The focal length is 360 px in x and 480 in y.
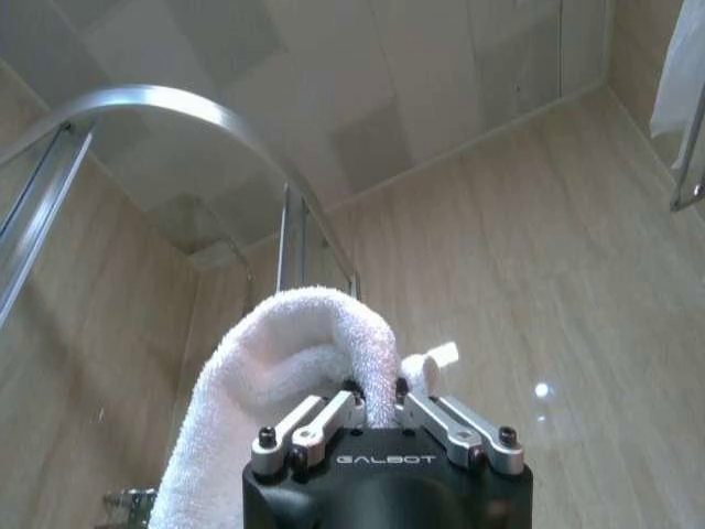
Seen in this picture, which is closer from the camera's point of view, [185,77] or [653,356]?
[653,356]

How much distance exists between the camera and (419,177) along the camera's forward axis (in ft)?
5.071

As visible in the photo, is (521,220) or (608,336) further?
(521,220)

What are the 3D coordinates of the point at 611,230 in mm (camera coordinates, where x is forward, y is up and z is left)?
(1082, 89, -784)

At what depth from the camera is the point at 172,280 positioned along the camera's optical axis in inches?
66.37

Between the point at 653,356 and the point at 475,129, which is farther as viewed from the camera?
the point at 475,129

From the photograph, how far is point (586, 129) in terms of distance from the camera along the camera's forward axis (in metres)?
1.264

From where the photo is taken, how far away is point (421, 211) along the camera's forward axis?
4.788 ft

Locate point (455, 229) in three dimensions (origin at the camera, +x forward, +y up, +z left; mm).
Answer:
(1347, 113, -379)

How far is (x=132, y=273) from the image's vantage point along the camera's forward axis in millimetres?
1504

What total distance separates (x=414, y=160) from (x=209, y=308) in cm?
109.6

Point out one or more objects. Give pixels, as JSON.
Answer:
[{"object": "white towel", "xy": [299, 354]}]

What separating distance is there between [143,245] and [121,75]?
21.84 inches

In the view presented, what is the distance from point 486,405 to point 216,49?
1251mm

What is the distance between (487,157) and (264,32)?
0.899 m

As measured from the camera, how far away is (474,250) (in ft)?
4.179

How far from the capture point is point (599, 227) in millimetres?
1105

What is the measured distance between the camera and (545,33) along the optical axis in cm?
123.7
